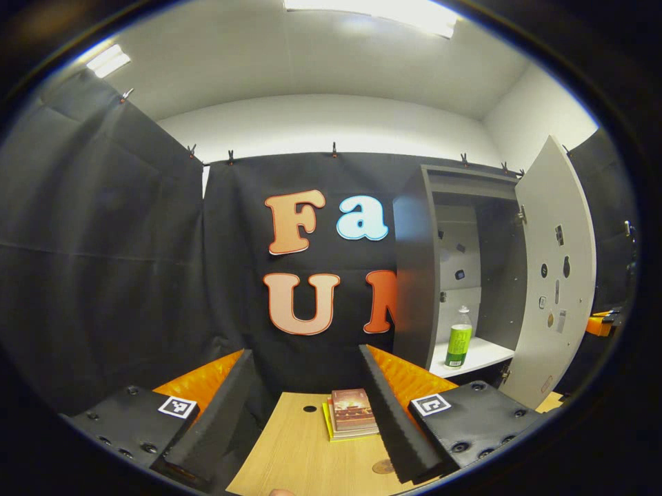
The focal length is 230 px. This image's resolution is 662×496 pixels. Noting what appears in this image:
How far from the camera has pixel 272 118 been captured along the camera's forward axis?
1640 mm

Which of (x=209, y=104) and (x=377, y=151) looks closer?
(x=377, y=151)

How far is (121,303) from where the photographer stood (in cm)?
40.5

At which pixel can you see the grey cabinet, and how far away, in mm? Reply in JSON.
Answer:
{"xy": [416, 275], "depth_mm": 623}

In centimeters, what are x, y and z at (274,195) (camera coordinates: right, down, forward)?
(-27.4, -29.6, 102.6)

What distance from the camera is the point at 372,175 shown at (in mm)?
1062

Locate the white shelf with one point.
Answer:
(485,354)

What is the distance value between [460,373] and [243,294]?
0.96m

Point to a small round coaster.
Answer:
(383,466)

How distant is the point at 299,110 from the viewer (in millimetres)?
1663

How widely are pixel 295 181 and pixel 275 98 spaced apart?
4.987 feet

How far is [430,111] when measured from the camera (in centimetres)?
171.4

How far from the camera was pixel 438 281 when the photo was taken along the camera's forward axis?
0.49m

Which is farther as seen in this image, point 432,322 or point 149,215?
point 149,215

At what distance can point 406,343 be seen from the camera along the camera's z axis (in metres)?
0.64

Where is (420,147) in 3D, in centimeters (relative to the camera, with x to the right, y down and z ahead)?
(81.9, -99.8, 164.3)

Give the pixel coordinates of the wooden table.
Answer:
(292, 455)

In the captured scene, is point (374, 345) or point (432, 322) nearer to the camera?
point (432, 322)

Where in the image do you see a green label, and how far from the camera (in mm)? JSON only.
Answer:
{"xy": [458, 337], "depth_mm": 495}

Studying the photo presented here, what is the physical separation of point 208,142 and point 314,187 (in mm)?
1398

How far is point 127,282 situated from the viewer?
0.45 meters

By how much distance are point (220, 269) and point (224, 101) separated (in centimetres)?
215.9
